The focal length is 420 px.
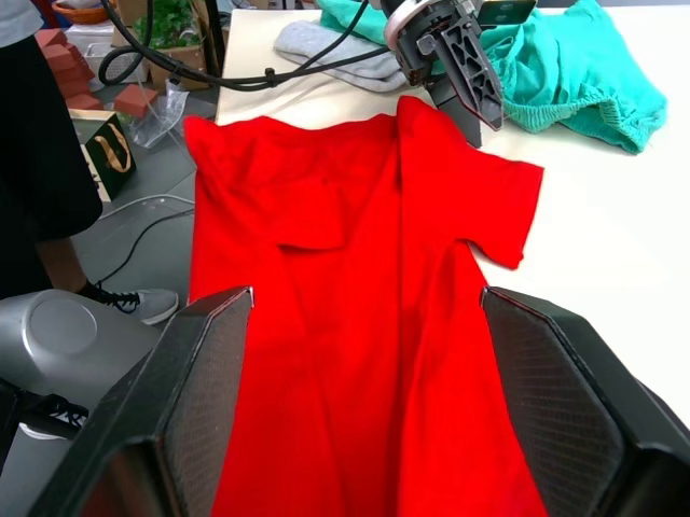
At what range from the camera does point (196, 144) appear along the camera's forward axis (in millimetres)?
322

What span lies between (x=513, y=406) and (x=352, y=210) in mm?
212

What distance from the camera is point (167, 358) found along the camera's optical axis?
6.6 cm

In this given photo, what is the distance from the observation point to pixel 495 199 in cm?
30.4

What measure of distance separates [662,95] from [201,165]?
0.44 m

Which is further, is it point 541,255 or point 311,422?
point 541,255

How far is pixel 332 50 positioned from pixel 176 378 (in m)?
0.46

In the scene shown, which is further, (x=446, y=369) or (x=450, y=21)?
(x=450, y=21)

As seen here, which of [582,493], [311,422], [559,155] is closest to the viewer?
[582,493]

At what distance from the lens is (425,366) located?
0.21 metres

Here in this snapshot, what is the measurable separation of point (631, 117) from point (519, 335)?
0.39 m

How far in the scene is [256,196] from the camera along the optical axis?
0.961 feet

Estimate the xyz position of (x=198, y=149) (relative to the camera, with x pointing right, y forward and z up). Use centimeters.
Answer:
(-11.0, 31.9, 8.2)

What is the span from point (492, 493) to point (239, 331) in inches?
5.35

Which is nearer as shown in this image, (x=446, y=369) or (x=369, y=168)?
(x=446, y=369)

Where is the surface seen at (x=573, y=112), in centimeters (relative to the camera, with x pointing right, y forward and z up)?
(19.7, 35.8, 12.4)

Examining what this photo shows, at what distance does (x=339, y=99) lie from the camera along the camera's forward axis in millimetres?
413

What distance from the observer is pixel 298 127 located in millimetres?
365

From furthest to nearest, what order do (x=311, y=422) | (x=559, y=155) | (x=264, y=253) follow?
(x=559, y=155)
(x=264, y=253)
(x=311, y=422)

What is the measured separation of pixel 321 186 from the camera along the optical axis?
29.9 cm

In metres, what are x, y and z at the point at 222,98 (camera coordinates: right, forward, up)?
(-0.116, 0.405, 0.153)

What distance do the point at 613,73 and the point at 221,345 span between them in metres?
0.48

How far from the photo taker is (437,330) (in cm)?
22.2
